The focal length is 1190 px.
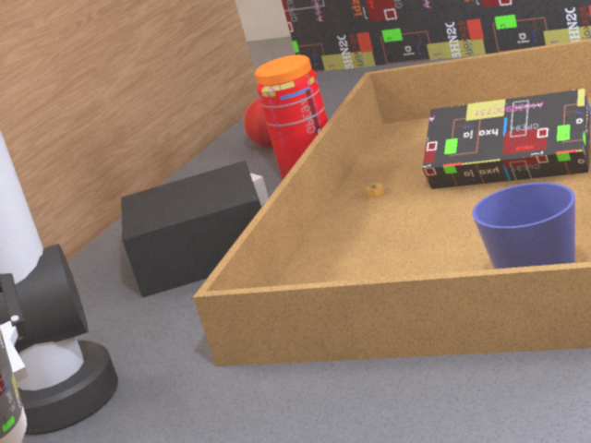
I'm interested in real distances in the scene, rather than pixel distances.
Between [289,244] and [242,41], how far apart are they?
76.1 centimetres

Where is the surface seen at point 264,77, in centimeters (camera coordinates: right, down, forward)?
(-3.7, -17.2, 141.8)

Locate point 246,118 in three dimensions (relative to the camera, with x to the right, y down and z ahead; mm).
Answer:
(-67, -140, 1607)

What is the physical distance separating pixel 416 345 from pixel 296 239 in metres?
0.297

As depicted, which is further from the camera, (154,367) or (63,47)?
(63,47)

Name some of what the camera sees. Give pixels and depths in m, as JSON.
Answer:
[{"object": "box", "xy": [508, 139], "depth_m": 1.305}, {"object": "jar", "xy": [290, 107], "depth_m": 1.422}]

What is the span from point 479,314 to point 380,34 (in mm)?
961

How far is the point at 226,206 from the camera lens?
4.171 feet

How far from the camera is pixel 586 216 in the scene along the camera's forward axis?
1.188 m

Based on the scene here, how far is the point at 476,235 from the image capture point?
1211 mm

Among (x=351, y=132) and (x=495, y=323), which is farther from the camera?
(x=351, y=132)

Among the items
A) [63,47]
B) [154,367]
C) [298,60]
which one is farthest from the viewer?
[63,47]

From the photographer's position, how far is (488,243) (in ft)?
3.410

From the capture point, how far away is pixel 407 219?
129.3cm

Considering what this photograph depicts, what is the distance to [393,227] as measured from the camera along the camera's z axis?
1282 mm

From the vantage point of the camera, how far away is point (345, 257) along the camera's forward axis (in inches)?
49.03

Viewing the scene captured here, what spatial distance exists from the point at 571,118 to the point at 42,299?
1.988 feet

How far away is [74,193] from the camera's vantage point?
5.200 ft
